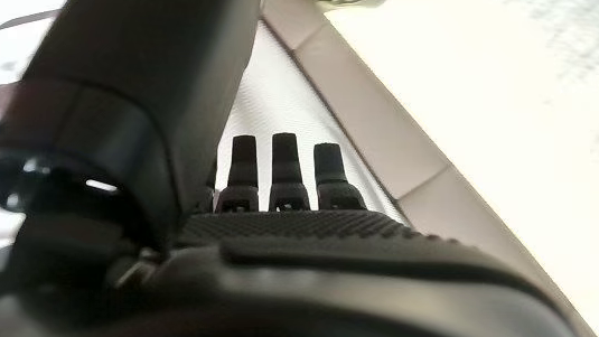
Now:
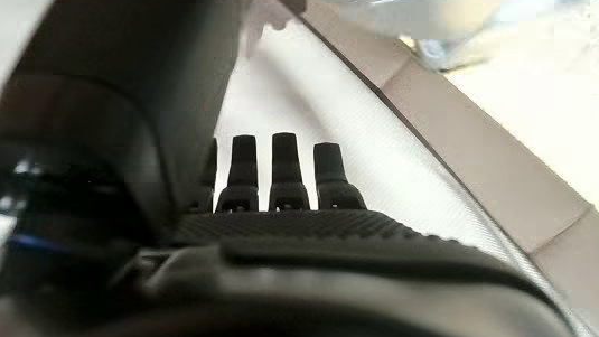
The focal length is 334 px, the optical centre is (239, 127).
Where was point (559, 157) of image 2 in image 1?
[452, 130]
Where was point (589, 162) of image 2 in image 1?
[476, 136]
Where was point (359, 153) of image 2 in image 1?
[259, 99]
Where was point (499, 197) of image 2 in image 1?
[378, 150]
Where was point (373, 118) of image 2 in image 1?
[278, 72]
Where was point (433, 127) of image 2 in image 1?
[334, 88]
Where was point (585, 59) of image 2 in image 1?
[484, 47]
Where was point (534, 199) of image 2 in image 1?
[406, 155]
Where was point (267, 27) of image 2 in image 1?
out of view
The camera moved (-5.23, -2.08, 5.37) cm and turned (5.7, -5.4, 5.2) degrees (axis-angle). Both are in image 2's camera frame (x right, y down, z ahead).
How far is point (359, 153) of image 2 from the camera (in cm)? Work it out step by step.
Same point in image 1: (259, 99)
Lens distortion: small
Without the rotation = (259, 99) rotated by (-5.7, 5.4, -5.2) degrees = (290, 129)
Disparity in x = 290 - 359 = -69 px
Pixels from centre = 290 - 239 = 51 px
Depth = (focal length * move right - pixels from centre * move ahead) / disparity = (334 * (-5.23) - 51 * 5.37) / (-69) = (-1746.82 - 273.87) / (-69) = -2020.69 / (-69) = 29.3 cm
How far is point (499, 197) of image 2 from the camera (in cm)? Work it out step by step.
Same point in image 1: (378, 150)
Lens distortion: small
Without the rotation = (378, 150) rotated by (-5.7, 5.4, -5.2) degrees = (421, 171)
Disparity in x = 421 - 499 = -78 px
Pixels from centre = 421 - 239 = 182 px
Depth = (focal length * move right - pixels from centre * move ahead) / disparity = (334 * (-5.23) - 182 * 5.37) / (-78) = (-1746.82 - 977.34) / (-78) = -2724.16 / (-78) = 34.9 cm
